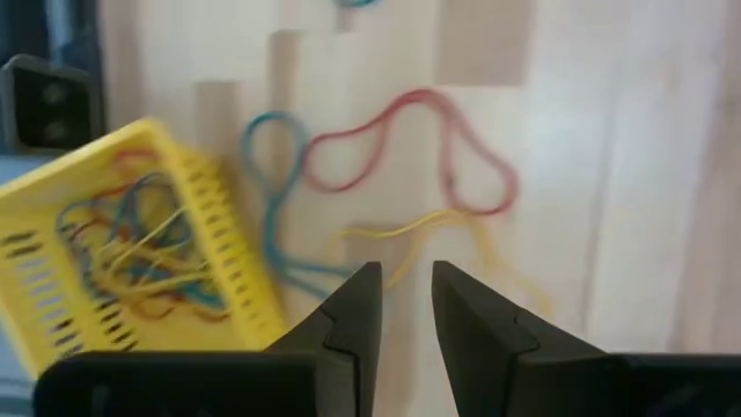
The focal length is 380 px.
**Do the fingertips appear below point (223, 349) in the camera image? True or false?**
false

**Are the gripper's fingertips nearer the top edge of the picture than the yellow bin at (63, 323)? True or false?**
true

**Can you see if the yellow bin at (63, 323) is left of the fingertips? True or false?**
true

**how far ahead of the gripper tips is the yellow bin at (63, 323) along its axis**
6.3 cm

